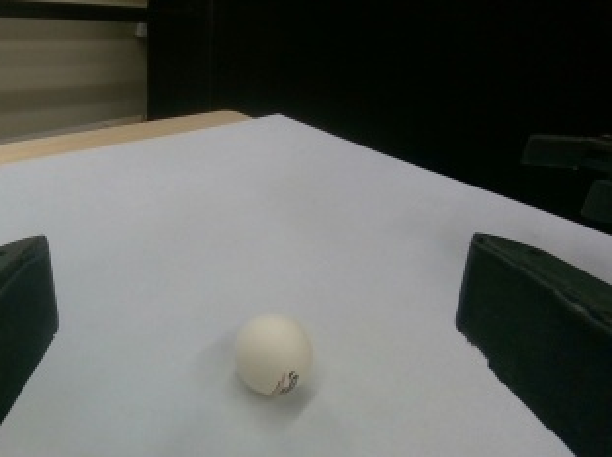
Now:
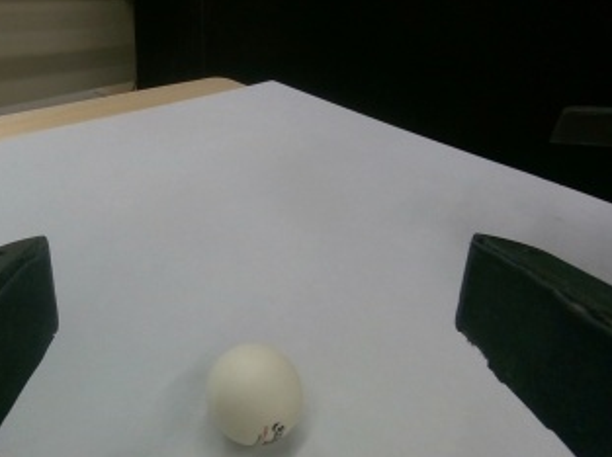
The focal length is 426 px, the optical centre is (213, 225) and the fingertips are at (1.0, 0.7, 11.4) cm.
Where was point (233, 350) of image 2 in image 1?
[254, 321]
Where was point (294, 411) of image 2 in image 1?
[306, 368]
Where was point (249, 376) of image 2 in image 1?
[272, 335]
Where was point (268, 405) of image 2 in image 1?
[287, 358]
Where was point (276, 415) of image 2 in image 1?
[293, 366]
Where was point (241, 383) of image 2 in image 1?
[265, 342]
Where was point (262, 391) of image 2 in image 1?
[281, 347]
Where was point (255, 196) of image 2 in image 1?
[264, 211]
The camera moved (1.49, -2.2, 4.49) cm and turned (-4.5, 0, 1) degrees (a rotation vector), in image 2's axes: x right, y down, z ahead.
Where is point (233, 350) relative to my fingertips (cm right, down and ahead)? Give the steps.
In image 1: (254, 321)
Lens distortion: small
Corrected for the turn = (254, 321) rotated by (4.5, 0, -1) degrees = (255, 286)
Shift in y = 286 - 350 = -64 px
Pixels from centre = 286 - 225 = 61 px
Depth = (focal length · move down - pixels from centre · move ahead) / shift = (426 · (-2.2) - 61 · 4.49) / (-64) = (-937.2 - 273.89) / (-64) = -1211.09 / (-64) = 18.9 cm
Right of the camera = (x - centre x) · depth / focal length = (233 - 213) · 18.9 / 426 = 0.9 cm
Down from the camera = (y - centre y) · depth / focal length = (350 - 225) · 18.9 / 426 = 5.5 cm
Offset = (right, down, depth) - fingertips = (0.9, 5.5, 18.9) - (1.0, 0.7, 11.4) = (-0.1, 4.8, 7.5) cm
Between the fingers? no
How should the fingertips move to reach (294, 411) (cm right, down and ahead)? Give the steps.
In image 1: (306, 368)
Lens distortion: small
Corrected for the turn = (306, 368) rotated by (4.5, 0, -1) degrees = (306, 330)
Shift in y = 330 - 411 = -81 px
Pixels from centre = 330 - 225 = 105 px
Depth = (focal length · move down - pixels from centre · move ahead) / shift = (426 · (-2.2) - 105 · 4.49) / (-81) = (-937.2 - 471.45) / (-81) = -1408.65 / (-81) = 17.4 cm
Right of the camera = (x - centre x) · depth / focal length = (294 - 213) · 17.4 / 426 = 3.3 cm
Down from the camera = (y - centre y) · depth / focal length = (411 - 225) · 17.4 / 426 = 7.6 cm
Offset = (right, down, depth) - fingertips = (3.3, 7.6, 17.4) - (1.0, 0.7, 11.4) = (2.3, 6.9, 6.0) cm
Between the fingers? no
